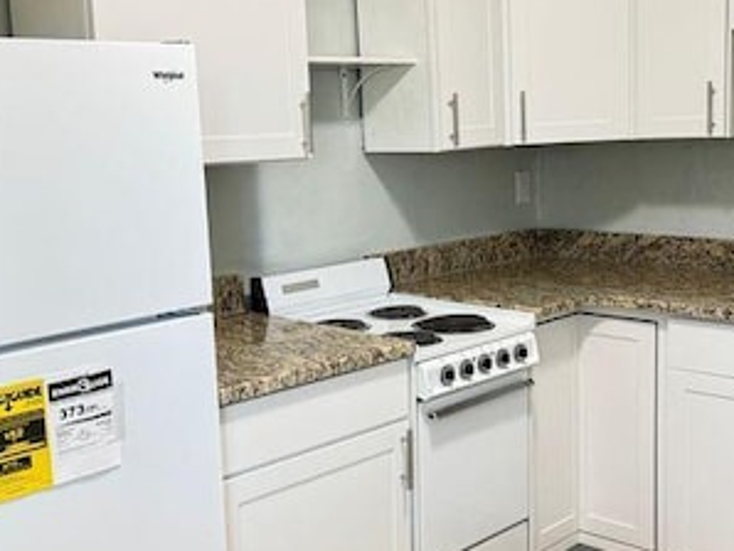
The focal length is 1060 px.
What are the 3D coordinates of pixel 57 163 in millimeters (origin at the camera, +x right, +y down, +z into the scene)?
(-547, -199, 1932)

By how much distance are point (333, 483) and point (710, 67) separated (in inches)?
69.7

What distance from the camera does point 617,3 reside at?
11.2 ft

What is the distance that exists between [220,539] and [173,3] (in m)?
1.23

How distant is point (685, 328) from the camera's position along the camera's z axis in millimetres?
3080

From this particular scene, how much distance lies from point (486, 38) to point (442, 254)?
80cm

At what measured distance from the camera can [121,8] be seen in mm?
2423

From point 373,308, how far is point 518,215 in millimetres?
1059

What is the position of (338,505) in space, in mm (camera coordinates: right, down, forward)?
(-66, 554, 2554)

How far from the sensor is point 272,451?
7.83ft

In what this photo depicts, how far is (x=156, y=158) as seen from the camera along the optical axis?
2.09m

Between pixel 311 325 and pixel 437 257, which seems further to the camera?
pixel 437 257

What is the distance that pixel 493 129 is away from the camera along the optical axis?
3424mm

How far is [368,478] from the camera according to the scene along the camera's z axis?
262 centimetres

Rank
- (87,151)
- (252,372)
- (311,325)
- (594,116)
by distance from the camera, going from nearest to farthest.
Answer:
(87,151)
(252,372)
(311,325)
(594,116)

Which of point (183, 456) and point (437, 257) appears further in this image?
point (437, 257)

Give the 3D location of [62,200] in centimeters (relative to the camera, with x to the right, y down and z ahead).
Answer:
(-54, -13, 194)

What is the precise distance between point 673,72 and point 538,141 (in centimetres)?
48

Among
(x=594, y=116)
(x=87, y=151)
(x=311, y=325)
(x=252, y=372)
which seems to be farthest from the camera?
(x=594, y=116)

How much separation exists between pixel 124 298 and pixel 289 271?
1256 millimetres

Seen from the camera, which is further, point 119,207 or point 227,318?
point 227,318

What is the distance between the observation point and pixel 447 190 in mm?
3804

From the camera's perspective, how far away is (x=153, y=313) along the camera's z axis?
2.10 metres
